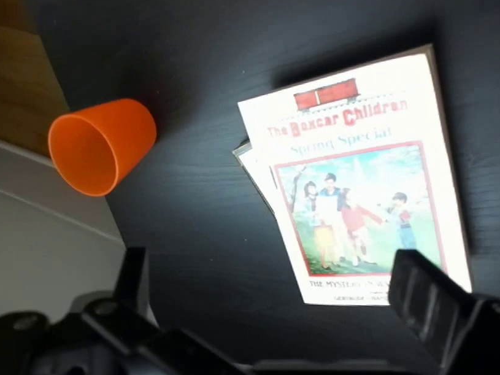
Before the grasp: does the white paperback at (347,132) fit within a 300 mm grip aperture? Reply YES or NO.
YES
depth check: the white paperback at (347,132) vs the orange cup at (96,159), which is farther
the orange cup
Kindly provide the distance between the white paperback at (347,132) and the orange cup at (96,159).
approximately 23 cm
